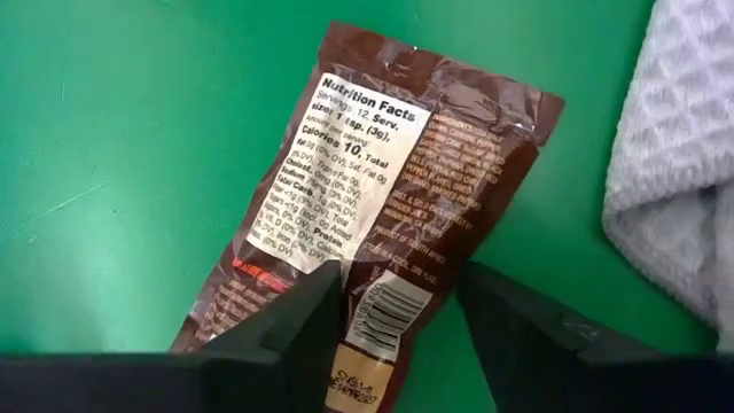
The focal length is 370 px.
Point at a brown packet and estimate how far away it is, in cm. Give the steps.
Pixel: (390, 196)
Endpoints: (266, 174), (457, 269)
Span in the image = sqrt((457 - 266)^2 + (269 - 174)^2) = 213 px
True span ≈ 5.9 cm
Depth = focal length * true span / span in the image = 370 * 5.9 / 213 = 10.2 cm
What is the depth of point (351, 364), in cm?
9.6
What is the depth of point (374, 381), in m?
0.10
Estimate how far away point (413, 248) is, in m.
0.09
